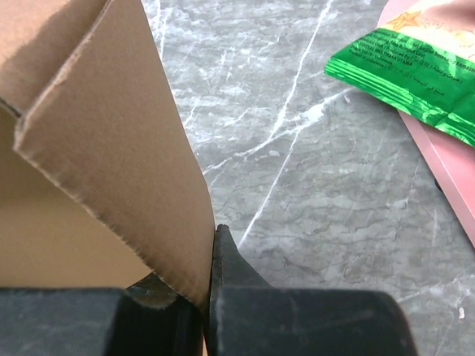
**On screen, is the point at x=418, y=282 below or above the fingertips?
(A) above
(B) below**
B

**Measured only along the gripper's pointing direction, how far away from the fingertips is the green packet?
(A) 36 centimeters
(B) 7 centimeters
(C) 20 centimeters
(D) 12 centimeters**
D

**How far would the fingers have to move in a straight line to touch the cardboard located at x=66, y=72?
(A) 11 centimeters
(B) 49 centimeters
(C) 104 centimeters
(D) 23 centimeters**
A

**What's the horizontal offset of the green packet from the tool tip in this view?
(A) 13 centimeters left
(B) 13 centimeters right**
B

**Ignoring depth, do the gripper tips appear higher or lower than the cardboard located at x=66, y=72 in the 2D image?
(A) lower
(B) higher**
A

